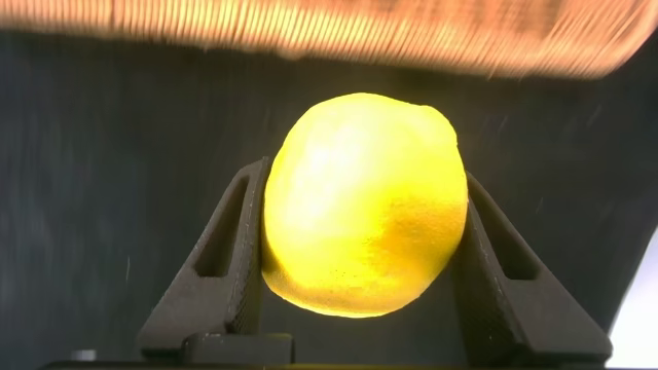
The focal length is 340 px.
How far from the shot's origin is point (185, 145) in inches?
9.24

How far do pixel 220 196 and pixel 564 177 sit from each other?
0.878 feet

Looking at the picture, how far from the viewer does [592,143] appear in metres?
0.254

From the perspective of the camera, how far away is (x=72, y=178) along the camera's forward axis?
23.5cm

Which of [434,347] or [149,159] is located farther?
[434,347]

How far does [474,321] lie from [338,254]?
4.3 centimetres

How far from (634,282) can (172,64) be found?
0.419 metres

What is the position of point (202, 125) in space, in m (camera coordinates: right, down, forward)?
(-0.087, -0.043, 0.232)

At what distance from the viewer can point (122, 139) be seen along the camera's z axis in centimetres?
23.0

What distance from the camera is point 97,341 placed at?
27.8 cm

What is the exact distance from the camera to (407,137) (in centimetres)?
8.9

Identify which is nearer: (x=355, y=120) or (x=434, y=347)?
(x=355, y=120)

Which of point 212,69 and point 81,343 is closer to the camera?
point 212,69

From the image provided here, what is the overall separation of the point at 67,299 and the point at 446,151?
12.30 inches

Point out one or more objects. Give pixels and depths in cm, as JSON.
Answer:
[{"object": "lemon", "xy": [359, 206], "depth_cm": 8.4}]

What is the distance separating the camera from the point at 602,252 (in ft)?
0.934

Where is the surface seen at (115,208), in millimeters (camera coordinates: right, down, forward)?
(-156, 15, 245)

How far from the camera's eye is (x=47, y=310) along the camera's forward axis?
0.872 feet
